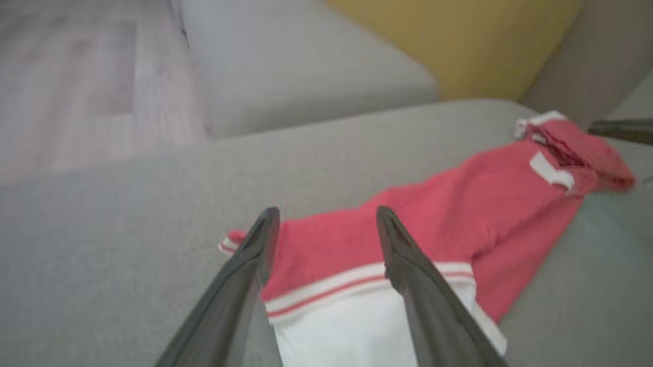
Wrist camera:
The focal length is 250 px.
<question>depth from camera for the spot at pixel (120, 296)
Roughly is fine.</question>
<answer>It's 17 centimetres away.</answer>
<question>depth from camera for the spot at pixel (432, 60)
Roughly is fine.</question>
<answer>It's 72 centimetres away.</answer>
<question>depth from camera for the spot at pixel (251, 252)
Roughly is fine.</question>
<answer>It's 8 centimetres away.</answer>
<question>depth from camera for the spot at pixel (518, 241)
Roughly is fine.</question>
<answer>It's 23 centimetres away.</answer>
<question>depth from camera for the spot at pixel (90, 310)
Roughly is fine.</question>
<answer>It's 17 centimetres away.</answer>
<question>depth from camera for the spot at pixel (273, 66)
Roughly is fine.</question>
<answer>It's 53 centimetres away.</answer>
